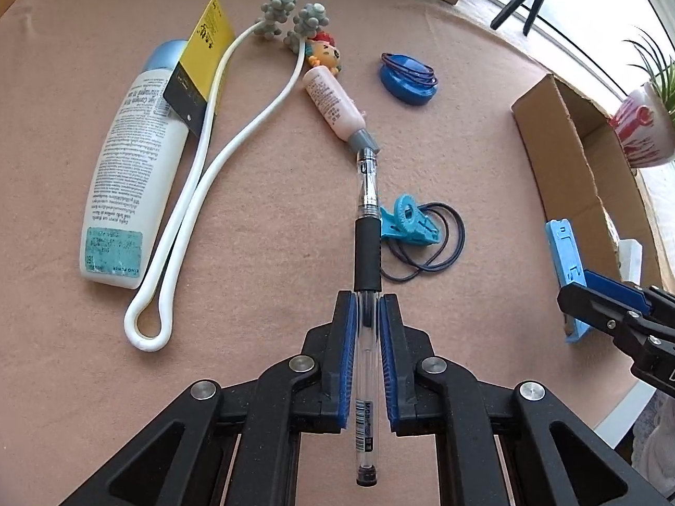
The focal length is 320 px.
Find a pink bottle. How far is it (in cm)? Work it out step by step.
Pixel: (334, 104)
Opposite edges: (327, 122), (354, 103)
Size in the image = √((354 - 327)² + (122 - 103)²) = 33 px
True size ≈ 2.0 cm
Depth = focal length · true size / size in the image = 320 · 2.0 / 33 = 19.4 cm
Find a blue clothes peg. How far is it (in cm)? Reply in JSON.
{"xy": [410, 226], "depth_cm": 17.6}
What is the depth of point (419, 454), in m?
0.147
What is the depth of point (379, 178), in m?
0.207
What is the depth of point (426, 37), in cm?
30.8
